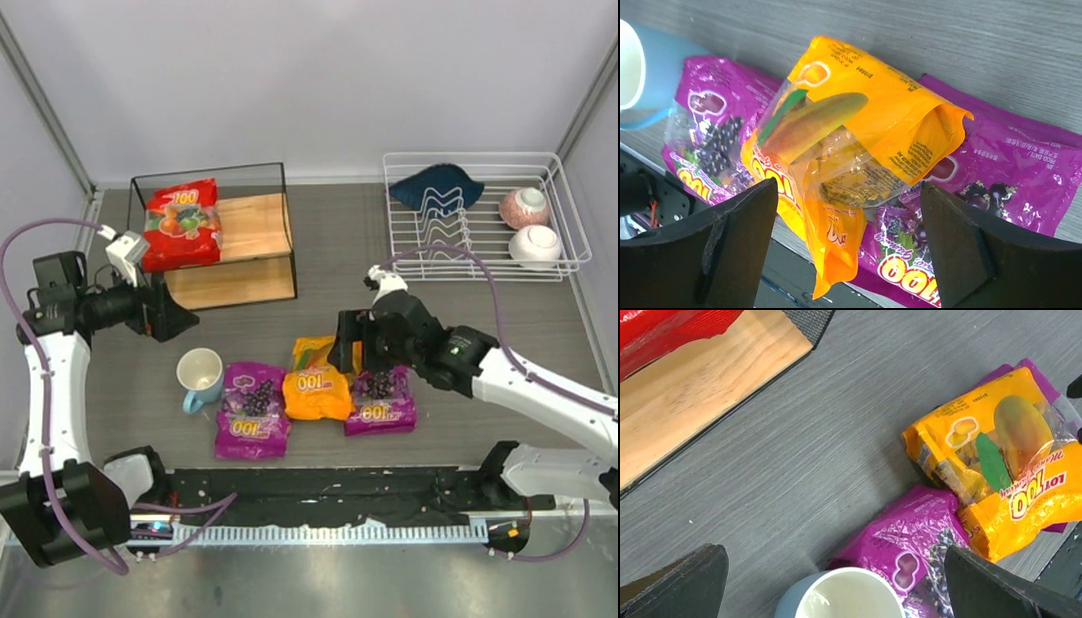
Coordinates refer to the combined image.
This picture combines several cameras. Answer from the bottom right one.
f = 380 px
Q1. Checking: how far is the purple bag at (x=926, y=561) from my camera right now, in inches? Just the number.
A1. 12.9

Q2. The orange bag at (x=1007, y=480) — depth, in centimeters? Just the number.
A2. 33.9

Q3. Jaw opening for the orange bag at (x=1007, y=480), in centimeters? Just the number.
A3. 12.0

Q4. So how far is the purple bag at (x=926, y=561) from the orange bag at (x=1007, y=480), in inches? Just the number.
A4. 4.1

